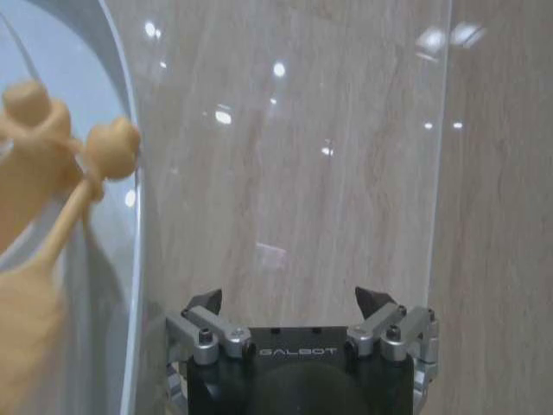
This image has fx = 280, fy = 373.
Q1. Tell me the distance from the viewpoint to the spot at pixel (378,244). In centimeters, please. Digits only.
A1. 53.8

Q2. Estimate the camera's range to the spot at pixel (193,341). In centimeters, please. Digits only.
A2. 12.7

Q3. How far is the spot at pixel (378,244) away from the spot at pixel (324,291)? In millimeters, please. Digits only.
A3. 128

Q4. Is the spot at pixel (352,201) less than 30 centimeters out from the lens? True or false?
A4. False

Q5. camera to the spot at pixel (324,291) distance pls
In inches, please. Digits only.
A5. 20.2

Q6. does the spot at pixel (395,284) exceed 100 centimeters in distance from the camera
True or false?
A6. False

